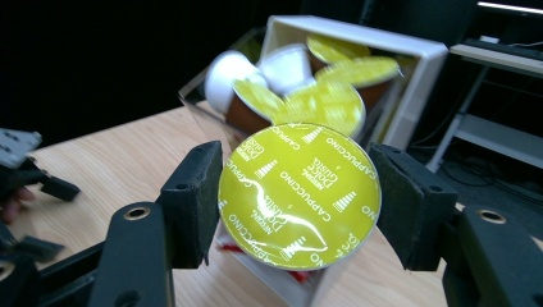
| farther from viewpoint the spot at pixel (104, 178) vs the spot at pixel (240, 267) | The spot at pixel (104, 178). |
| depth at the white capsule box near (410, 70) | 19.2 cm. |
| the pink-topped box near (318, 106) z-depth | Can't see any pink-topped box. |
| yellow pod pixel | (299, 195) |
